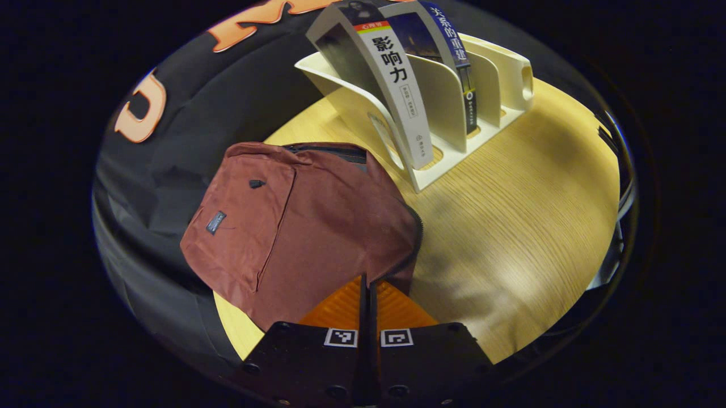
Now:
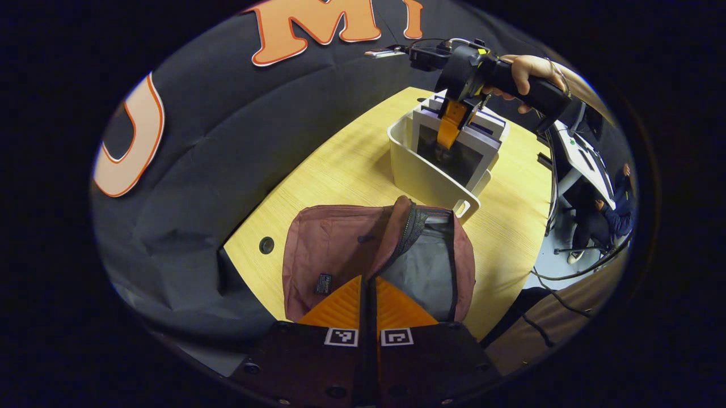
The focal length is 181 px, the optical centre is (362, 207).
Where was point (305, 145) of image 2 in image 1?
[290, 102]
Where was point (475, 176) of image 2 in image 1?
[376, 80]
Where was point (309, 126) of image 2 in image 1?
[290, 84]
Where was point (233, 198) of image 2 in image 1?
[221, 146]
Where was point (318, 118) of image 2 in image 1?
[299, 76]
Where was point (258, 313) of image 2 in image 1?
hidden
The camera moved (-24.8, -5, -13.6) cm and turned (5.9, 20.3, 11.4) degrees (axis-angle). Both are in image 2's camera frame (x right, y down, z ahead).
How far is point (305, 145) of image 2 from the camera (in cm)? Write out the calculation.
In image 1: (290, 102)
Lens distortion: too large to triangulate
Depth ~ 47.6 cm
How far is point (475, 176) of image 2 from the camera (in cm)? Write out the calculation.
In image 1: (376, 80)
Lens distortion: too large to triangulate
Depth ~ 26.2 cm
